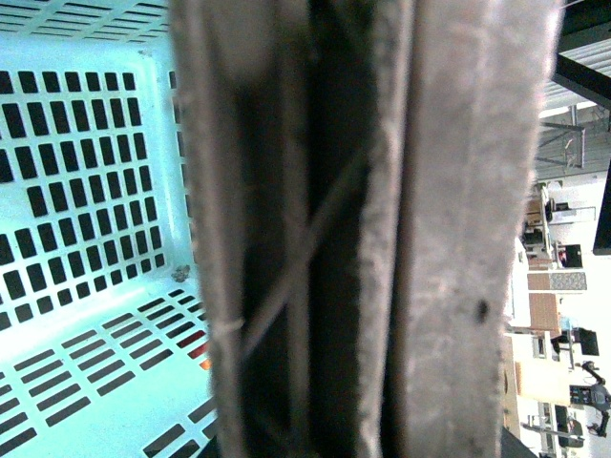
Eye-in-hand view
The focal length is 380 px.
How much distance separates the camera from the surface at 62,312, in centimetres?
Maybe 9.9 centimetres.

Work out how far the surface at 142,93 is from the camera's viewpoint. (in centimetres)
The surface at 142,93 sits about 10.0 centimetres away.

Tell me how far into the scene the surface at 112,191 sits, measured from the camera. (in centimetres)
I'd estimate 10.1 centimetres.

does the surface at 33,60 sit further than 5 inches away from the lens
no

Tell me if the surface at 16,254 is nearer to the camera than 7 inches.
yes

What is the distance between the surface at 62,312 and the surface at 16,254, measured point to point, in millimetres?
Close to 20 millimetres.

